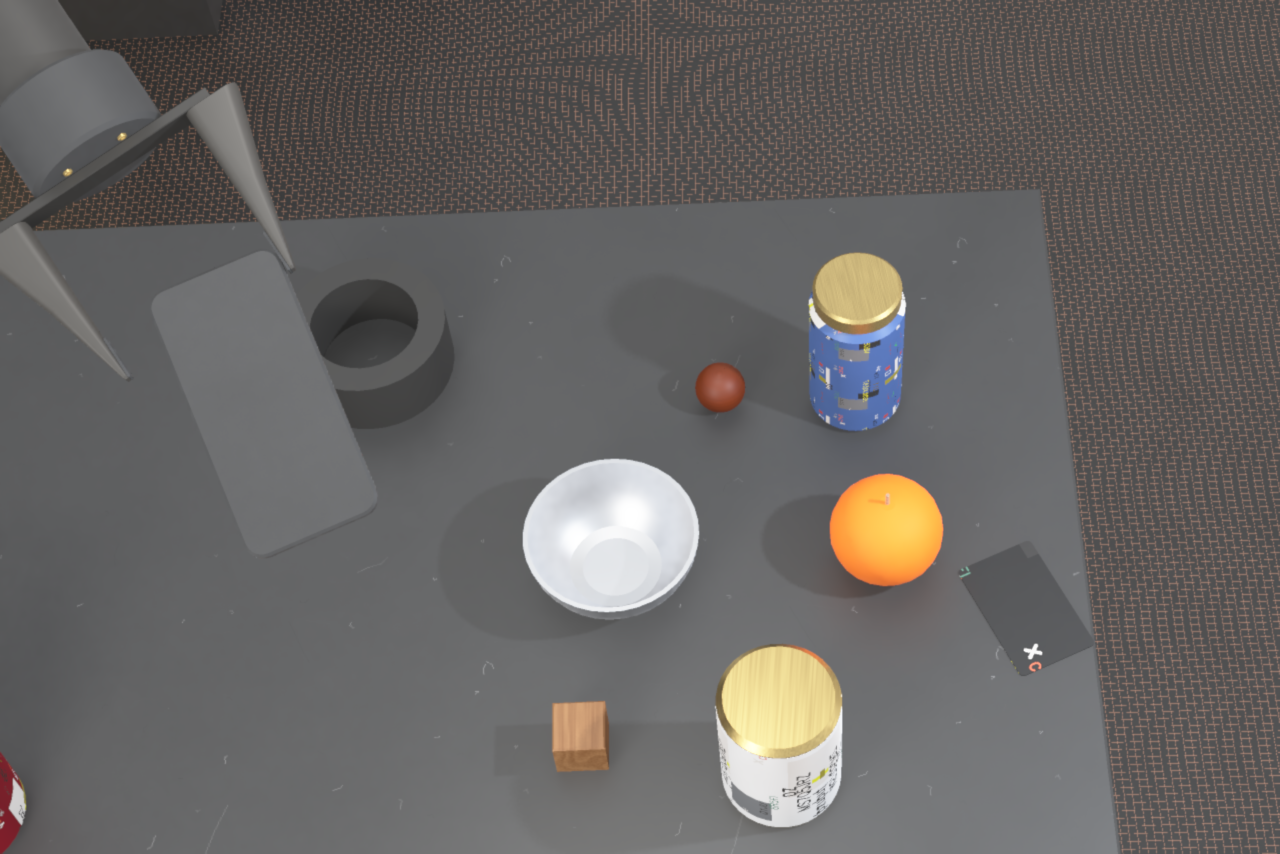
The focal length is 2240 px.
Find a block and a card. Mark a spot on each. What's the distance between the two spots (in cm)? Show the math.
Block: pixel (580, 736), depth ~ 138.9 cm
Card: pixel (1026, 608), depth ~ 145.2 cm
Gap in the image plane ~ 29.7 cm
Depth gap = 145.2 - 138.9 = 6.3 cm
Distance = sqrt(gap in the image plane**2 + depth gap**2) = sqrt(29.7**2 + 6.3**2) = 30.4 cm
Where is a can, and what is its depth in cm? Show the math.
Position in the image: (780, 734)
Opposite edges: (718, 736), (841, 736)
Apparent size = 841 - 718 = 123 px
Actual size ~ 7.2 cm
Depth = focal length * actual size / apparent size = 2240 * 7.2 / 123 = 131.1 cm
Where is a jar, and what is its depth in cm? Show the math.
Position in the image: (856, 341)
Opposite edges: (809, 342), (903, 342)
Apparent size = 903 - 809 = 94 px
Actual size ~ 6.1 cm
Depth = focal length * actual size / apparent size = 2240 * 6.1 / 94 = 145.4 cm
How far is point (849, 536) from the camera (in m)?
1.429
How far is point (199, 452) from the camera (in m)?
1.564
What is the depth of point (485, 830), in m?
1.395
